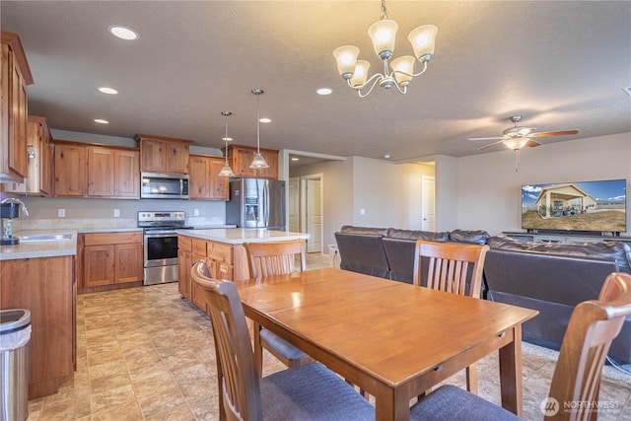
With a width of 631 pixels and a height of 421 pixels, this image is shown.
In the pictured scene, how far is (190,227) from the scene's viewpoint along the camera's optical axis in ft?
17.6

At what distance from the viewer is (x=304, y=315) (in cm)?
114

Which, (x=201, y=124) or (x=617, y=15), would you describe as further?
(x=201, y=124)

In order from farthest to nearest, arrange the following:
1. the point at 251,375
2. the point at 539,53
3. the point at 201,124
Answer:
the point at 201,124 > the point at 539,53 > the point at 251,375

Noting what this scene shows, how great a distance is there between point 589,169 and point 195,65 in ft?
20.8

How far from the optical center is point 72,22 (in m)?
2.02

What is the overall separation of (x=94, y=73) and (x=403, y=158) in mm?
5902

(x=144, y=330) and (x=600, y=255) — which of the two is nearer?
(x=600, y=255)

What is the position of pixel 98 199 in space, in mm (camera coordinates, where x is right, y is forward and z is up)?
(-3396, 4930, 169)

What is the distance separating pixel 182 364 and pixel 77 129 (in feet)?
13.7

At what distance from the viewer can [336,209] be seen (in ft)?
23.9

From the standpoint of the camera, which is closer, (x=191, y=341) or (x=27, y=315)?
(x=27, y=315)

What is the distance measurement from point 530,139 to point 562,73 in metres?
1.54

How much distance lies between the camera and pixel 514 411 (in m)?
1.22

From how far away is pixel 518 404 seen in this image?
48.4 inches

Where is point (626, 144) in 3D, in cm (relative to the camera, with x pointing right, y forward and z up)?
(495, 502, 105)

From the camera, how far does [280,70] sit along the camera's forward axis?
8.93 ft

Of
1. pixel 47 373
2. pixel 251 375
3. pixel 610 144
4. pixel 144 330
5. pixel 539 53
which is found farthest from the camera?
pixel 610 144

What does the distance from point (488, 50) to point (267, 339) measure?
2.57m

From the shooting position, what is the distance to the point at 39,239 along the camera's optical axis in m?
3.23

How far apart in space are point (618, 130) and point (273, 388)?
638cm

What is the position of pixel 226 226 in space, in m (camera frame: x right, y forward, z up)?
(-1.65, 5.82, -0.29)

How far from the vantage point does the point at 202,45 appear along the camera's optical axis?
2307mm
